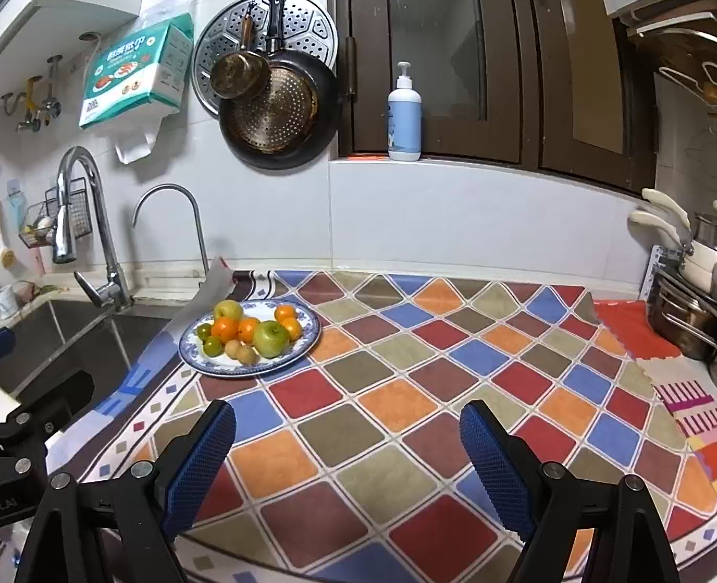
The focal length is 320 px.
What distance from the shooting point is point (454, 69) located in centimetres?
50.4

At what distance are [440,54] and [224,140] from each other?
17.92 inches

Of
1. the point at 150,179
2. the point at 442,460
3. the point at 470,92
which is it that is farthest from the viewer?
the point at 150,179

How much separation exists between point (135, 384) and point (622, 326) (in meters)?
0.870

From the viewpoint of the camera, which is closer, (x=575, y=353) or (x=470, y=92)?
(x=575, y=353)

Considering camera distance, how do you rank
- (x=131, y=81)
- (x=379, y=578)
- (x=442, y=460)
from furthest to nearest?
(x=131, y=81) → (x=442, y=460) → (x=379, y=578)

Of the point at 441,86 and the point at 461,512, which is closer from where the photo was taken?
the point at 461,512

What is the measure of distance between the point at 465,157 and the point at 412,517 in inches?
23.37

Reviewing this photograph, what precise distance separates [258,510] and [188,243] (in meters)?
0.582

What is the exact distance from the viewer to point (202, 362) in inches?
15.45

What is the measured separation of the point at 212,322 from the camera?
1.630 ft

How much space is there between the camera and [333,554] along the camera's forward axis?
0.602ft

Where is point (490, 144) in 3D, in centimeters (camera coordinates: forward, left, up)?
(54.9, -25.9, 29.2)

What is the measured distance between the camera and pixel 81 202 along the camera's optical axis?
58.7 cm

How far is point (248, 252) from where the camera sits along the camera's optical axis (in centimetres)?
62.5

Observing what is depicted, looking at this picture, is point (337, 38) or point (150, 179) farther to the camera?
point (150, 179)

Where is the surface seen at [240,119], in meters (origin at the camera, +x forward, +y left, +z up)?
(0.472, 0.199, 0.300)

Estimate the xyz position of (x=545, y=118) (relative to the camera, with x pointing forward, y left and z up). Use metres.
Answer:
(0.503, -0.381, 0.356)

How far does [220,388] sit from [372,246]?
1.210 feet

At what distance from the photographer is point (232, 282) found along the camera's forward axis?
2.006ft

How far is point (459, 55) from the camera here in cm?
48.8

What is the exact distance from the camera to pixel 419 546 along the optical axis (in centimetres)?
18.9

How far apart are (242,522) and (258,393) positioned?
170mm
